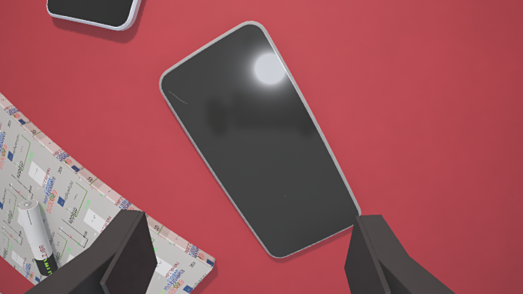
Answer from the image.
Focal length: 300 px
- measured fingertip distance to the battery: 196 millimeters
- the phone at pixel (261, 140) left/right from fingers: right by 2 millimeters
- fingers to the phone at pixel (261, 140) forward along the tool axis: 86 millimeters
